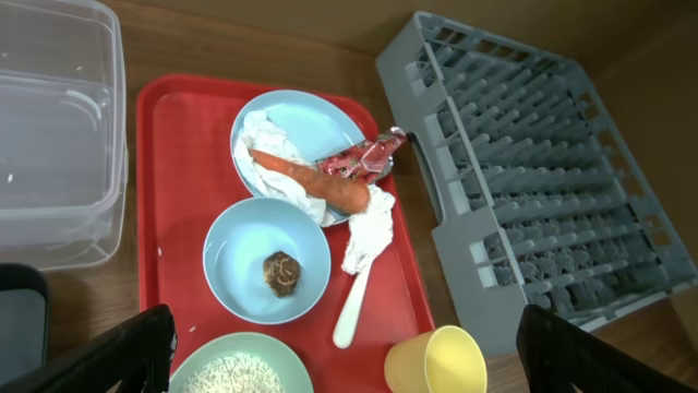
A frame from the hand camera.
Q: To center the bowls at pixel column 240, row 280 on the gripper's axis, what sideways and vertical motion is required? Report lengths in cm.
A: Left: 10.6 cm, down: 15.1 cm
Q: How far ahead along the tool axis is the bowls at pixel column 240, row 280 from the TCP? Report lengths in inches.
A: 8.0 in
